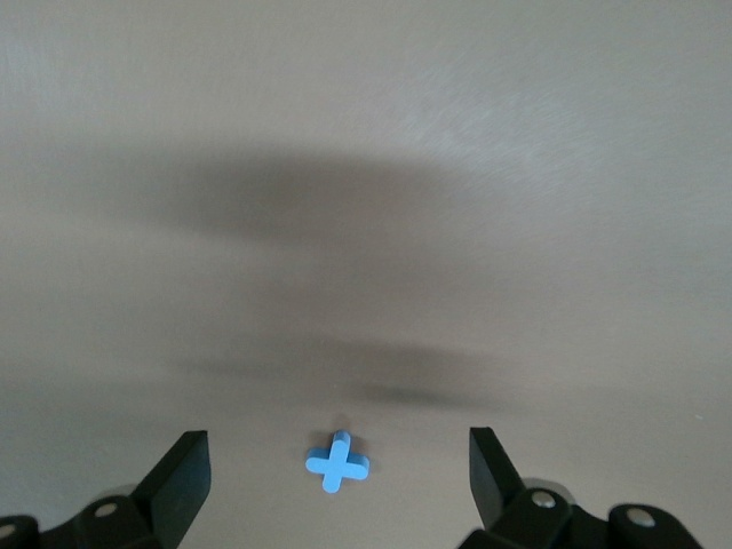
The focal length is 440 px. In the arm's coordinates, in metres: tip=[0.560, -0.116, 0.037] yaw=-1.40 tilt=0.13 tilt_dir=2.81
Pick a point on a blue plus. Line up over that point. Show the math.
Blue plus: at (336, 463)
Spot straight below the gripper: (350, 383)
Offset right in the image ≈ -0.007 m
Offset up in the image ≈ -0.038 m
Image right, in the arm's axes = (cos(yaw), sin(yaw)) = (cos(-1.40), sin(-1.40)) = (0.170, -0.985)
Image up, in the arm's axes = (-sin(yaw), cos(yaw)) = (0.985, 0.170)
Move = offset right × image right + offset up × image up = -0.007 × (0.170, -0.985) + (-0.038) × (0.985, 0.170) = (-0.039, 0.000) m
New position = tip + move = (0.560, -0.116) + (-0.039, 0.000) = (0.521, -0.116) m
Distance to move = √((-0.039)² + 0.000²) = 0.039 m
Lined up before moving (within 0.02 m)? 0.039 ≥ 0.02, so no
